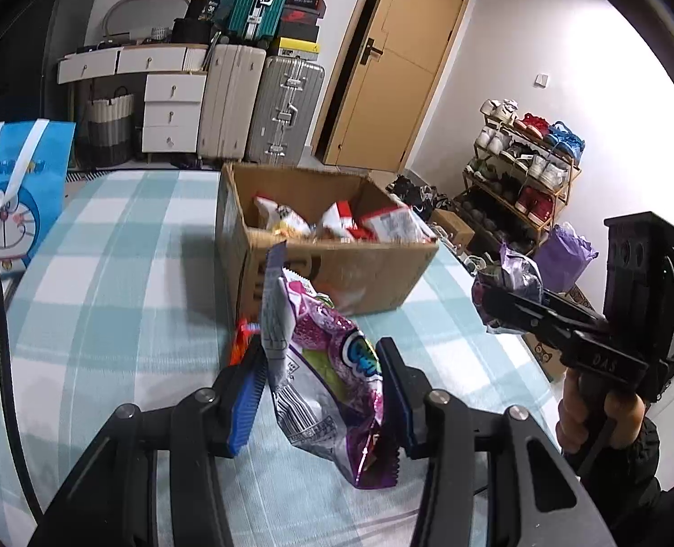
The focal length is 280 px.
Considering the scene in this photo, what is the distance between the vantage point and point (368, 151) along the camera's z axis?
268.9 cm

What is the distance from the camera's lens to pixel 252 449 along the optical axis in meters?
0.213

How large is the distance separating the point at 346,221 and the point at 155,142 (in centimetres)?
197.7

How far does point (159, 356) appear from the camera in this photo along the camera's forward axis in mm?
245

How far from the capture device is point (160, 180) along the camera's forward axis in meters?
0.498

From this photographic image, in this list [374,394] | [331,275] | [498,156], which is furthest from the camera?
[498,156]

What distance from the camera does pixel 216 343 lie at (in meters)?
0.286

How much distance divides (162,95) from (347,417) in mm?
2094

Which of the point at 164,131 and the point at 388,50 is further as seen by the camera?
the point at 388,50

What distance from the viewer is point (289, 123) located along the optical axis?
178.7cm

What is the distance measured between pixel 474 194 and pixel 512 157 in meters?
0.570

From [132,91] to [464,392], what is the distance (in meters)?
2.450

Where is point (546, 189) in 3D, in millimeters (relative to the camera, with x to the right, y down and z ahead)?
(1357, -538, 1361)

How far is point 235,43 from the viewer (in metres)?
1.296

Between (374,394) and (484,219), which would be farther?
(484,219)

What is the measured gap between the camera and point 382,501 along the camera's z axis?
0.667 feet

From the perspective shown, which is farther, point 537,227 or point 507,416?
point 537,227

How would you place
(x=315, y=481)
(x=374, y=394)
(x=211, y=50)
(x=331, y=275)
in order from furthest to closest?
1. (x=211, y=50)
2. (x=331, y=275)
3. (x=315, y=481)
4. (x=374, y=394)

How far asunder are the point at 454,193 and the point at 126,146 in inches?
114.06

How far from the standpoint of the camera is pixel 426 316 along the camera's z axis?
1.451 feet

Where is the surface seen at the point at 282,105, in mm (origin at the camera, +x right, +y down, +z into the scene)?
(-366, -1173, 1670)

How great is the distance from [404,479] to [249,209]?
41.9cm

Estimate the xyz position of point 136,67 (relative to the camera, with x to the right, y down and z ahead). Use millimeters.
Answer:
(-1276, -1349, 1064)
